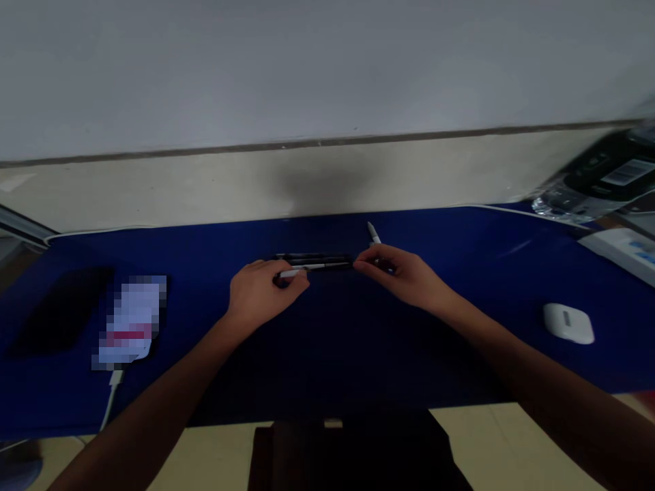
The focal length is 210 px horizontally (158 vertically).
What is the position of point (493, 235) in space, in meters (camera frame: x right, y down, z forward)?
(0.343, -0.029, 0.476)

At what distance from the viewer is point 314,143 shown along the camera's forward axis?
1.056 ft

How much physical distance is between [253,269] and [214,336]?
0.363 ft

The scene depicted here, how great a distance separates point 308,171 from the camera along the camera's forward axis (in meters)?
0.350

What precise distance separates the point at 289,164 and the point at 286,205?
0.095 m

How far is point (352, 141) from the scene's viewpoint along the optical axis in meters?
0.327

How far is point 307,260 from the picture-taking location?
0.369 m

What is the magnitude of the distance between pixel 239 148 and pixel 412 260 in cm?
32.2

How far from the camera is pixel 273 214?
0.403 meters

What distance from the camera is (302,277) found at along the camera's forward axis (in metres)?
0.271

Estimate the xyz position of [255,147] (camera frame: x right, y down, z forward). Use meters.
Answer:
(-0.109, -0.195, 0.309)

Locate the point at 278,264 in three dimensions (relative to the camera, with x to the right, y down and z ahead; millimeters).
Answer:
(-66, 33, 282)

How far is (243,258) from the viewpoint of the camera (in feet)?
1.211

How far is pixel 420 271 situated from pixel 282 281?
0.179m

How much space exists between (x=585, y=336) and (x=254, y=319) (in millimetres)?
416

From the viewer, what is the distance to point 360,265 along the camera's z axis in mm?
288

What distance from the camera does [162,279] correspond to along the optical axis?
0.343 metres

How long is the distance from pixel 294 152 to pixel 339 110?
100 millimetres
